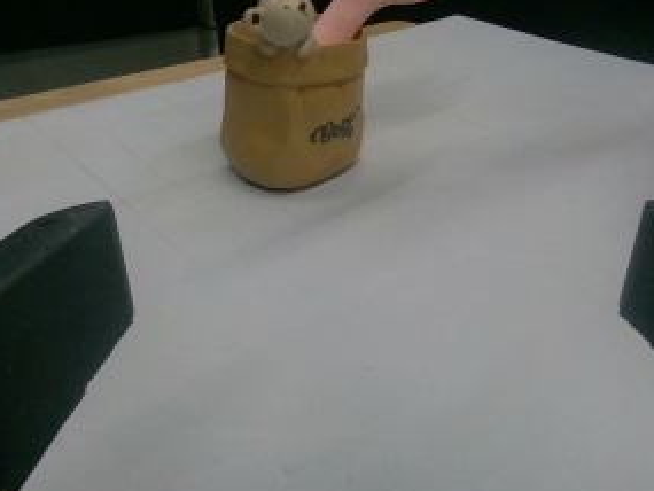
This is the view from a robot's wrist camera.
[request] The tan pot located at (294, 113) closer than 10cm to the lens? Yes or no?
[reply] No.
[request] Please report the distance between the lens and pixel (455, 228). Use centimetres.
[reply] 25.9cm.
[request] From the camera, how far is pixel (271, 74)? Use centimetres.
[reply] 24.7cm.
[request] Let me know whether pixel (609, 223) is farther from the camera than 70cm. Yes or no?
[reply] No.
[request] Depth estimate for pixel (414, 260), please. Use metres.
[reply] 0.235m.
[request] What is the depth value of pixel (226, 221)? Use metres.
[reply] 0.258m.
